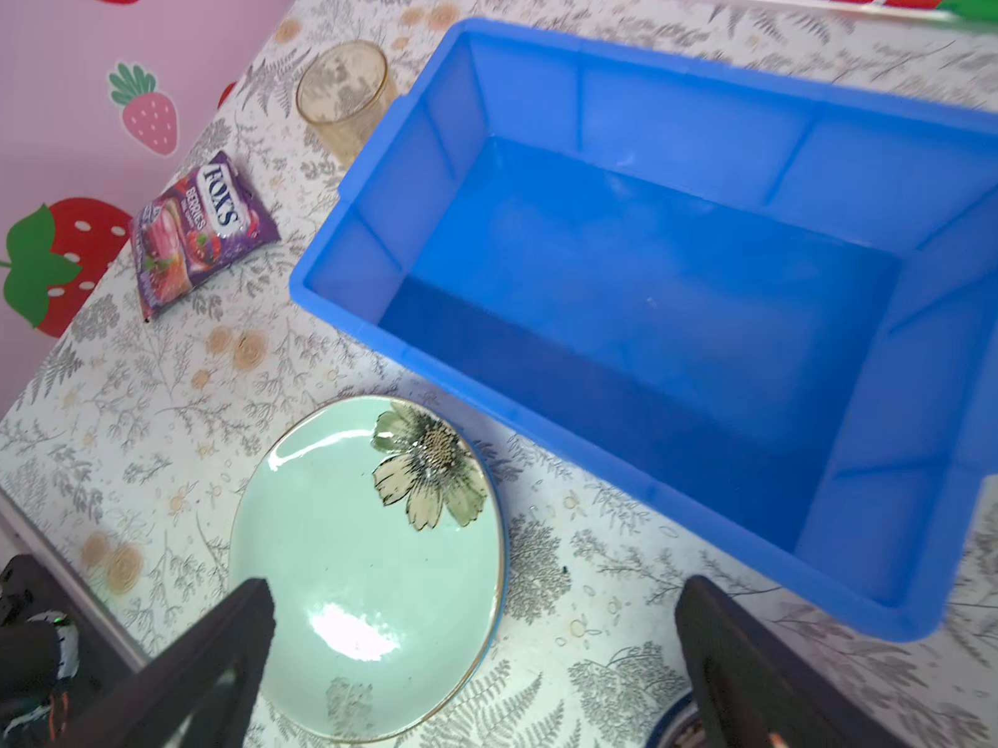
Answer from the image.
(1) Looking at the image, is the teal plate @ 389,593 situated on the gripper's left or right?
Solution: Looks like left.
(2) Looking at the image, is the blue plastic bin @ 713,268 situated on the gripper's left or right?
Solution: Looks like right.
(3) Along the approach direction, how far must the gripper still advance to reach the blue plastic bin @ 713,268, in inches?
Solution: Around 9.7 inches forward.
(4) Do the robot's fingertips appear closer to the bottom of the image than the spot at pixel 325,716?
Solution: No.
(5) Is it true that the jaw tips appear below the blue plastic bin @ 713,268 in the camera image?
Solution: Yes.
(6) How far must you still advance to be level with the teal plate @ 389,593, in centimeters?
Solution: That'd be 13.2 centimeters.
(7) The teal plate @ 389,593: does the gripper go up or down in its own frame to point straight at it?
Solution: You'd move down.
